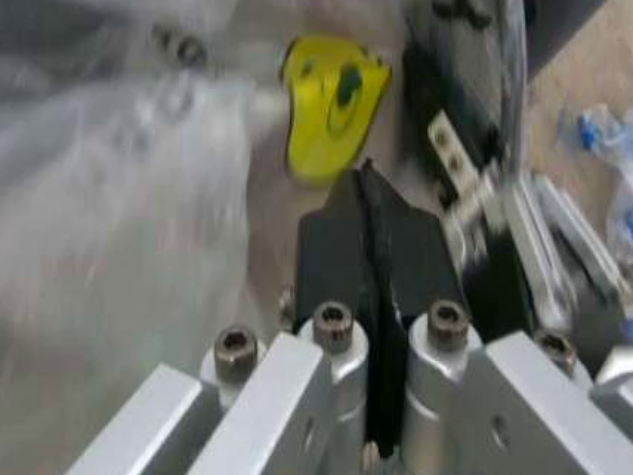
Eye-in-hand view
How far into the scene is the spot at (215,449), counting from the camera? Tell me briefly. That's 67 mm.
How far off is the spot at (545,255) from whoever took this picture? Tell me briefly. Looks like 159 mm.
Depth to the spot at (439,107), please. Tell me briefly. About 205 mm.
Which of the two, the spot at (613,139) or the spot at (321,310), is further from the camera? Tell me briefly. The spot at (613,139) is the farther one.
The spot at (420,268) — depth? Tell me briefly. It's 106 mm away.
